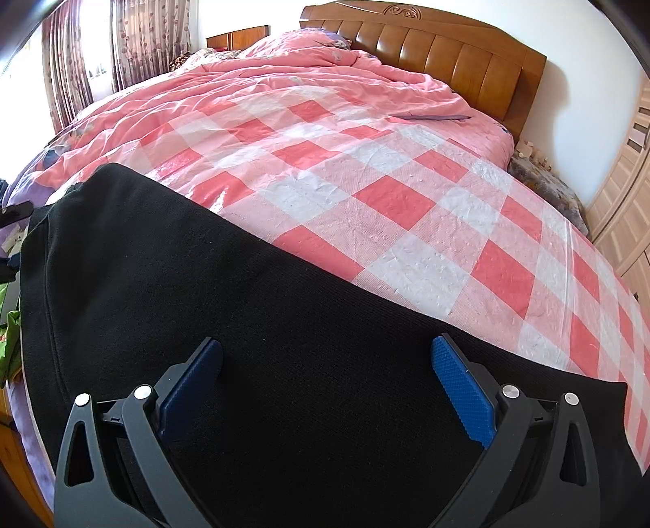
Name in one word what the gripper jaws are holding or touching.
Fabric

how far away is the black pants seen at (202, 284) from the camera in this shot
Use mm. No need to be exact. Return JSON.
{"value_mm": 123}

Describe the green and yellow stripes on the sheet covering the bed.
The sheet on the bed isn't striped in green and yellow; it has a red, pink and white checked pattern.

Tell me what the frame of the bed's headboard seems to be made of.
The headboard's frame seems to be made of brown wood.

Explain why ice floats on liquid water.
Ice floats because it is less dense than liquid water.

